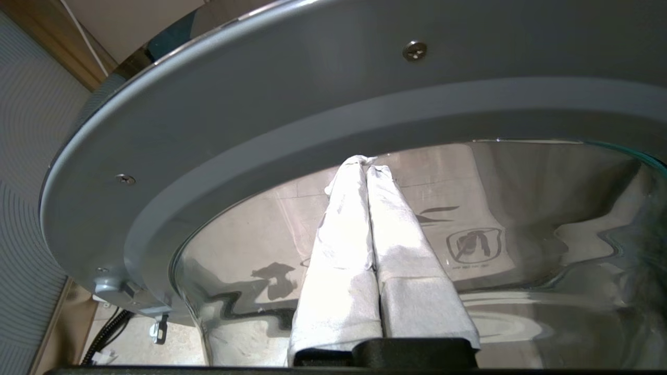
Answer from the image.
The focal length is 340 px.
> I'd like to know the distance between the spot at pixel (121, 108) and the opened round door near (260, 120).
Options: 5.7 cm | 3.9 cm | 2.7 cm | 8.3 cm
5.7 cm
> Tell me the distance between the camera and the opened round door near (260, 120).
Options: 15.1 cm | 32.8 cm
15.1 cm
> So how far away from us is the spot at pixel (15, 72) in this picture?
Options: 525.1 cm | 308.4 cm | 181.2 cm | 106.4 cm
106.4 cm
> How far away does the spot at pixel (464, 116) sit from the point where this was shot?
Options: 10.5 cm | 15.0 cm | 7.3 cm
15.0 cm
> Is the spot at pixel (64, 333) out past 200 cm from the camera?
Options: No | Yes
No
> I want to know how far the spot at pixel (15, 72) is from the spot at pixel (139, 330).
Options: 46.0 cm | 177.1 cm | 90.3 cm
90.3 cm
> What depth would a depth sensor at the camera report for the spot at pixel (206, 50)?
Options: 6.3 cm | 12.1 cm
12.1 cm
